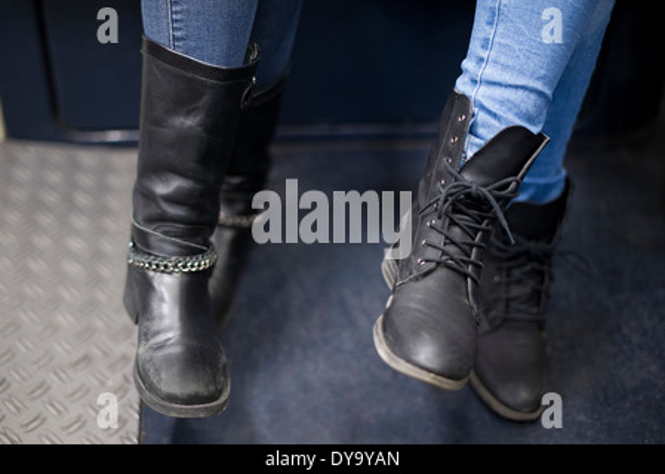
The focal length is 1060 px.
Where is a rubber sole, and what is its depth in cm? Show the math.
Pixel: (181, 408)
Opposite edges: (139, 394), (225, 408)
Size in the image = √((225 − 139)² + (408 − 394)²) = 87 px
Physical size ≈ 9.1 cm
Distance = focal length × physical size / size in the image = 1060 × 9.1 / 87 = 110.9 cm
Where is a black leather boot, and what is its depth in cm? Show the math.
Pixel: (181, 228)
Opposite edges: (172, 415), (187, 57)
Size in the image = √((187 − 172)² + (415 − 57)²) = 358 px
Physical size ≈ 37.7 cm
Distance = focal length × physical size / size in the image = 1060 × 37.7 / 358 = 111.6 cm
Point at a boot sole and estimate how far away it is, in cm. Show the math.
Pixel: (396, 359)
Opposite edges: (381, 262), (443, 388)
Size in the image = √((443 − 381)² + (388 − 262)²) = 140 px
Physical size ≈ 14.2 cm
Distance = focal length × physical size / size in the image = 1060 × 14.2 / 140 = 107.5 cm
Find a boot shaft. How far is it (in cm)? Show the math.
Pixel: (185, 141)
Opposite edges: (156, 249), (197, 61)
Size in the image = √((197 − 156)² + (249 − 61)²) = 192 px
Physical size ≈ 19.8 cm
Distance = focal length × physical size / size in the image = 1060 × 19.8 / 192 = 109.3 cm
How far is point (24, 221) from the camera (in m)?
1.443
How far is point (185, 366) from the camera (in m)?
1.108
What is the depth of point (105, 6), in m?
1.440
